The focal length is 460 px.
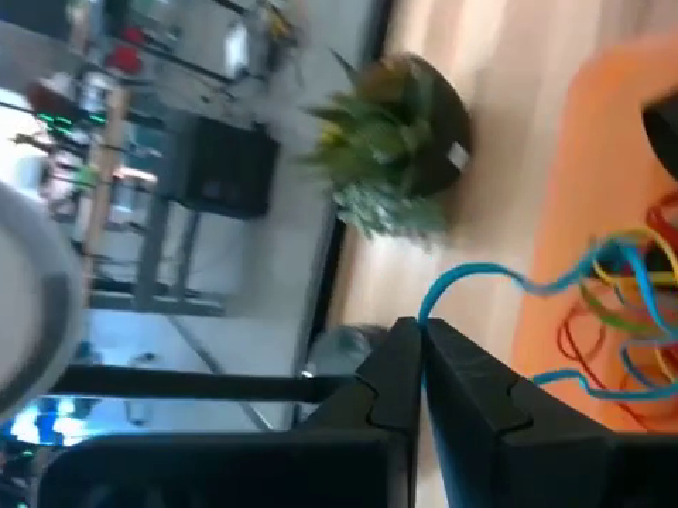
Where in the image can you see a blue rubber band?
(544, 282)

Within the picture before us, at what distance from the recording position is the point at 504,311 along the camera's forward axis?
0.911 ft

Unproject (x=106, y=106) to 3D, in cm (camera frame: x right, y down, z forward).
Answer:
(-128.2, -81.9, 265.4)

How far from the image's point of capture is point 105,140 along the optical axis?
8.650 feet

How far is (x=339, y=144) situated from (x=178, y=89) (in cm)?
364.7

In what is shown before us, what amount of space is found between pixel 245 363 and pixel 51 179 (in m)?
1.68

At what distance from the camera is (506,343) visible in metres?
0.27

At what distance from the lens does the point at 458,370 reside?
0.248ft

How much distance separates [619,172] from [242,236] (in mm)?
2855

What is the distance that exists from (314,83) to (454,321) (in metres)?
2.35

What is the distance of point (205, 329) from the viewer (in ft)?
10.85

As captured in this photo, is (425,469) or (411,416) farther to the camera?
(425,469)

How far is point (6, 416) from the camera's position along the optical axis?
0.595 ft

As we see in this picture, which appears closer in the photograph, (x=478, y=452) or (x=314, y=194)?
(x=478, y=452)

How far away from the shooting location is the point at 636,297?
0.596ft

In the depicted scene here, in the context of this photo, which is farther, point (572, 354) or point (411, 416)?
point (572, 354)

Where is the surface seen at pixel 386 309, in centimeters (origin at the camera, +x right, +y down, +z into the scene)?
(4.0, 4.6, 37.6)

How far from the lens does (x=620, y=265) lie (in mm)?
186
